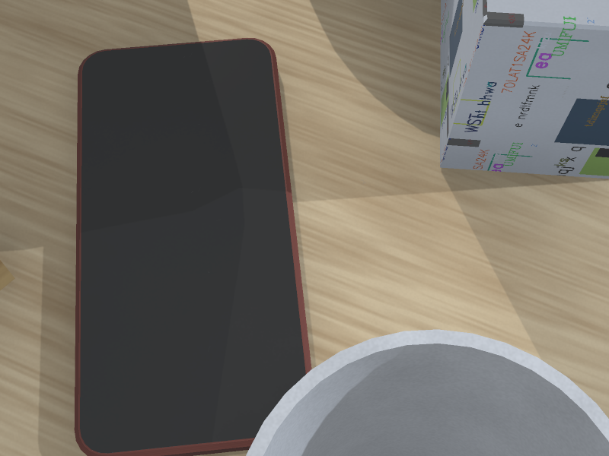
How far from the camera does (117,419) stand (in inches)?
9.81

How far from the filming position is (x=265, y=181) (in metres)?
0.28

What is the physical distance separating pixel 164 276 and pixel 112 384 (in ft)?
0.12

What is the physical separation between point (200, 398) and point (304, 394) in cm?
9.1

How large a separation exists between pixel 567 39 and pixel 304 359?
0.12m

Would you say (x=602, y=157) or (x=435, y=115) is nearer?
(x=602, y=157)

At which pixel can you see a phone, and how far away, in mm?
(183, 250), 272 mm

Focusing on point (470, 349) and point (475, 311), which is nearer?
point (470, 349)

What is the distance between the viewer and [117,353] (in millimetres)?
258

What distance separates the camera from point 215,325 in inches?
10.30

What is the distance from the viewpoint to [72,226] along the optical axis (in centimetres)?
28.5

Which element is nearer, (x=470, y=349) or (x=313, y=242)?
(x=470, y=349)

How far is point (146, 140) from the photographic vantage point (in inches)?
11.41

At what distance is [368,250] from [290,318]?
0.04 meters

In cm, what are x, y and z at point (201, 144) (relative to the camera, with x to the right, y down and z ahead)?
(-3.5, -2.9, 29.0)

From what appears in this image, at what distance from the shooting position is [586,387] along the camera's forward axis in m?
0.26

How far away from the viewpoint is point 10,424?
0.26 meters

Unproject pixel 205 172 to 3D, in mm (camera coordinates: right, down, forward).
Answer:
(-33, -18, 285)
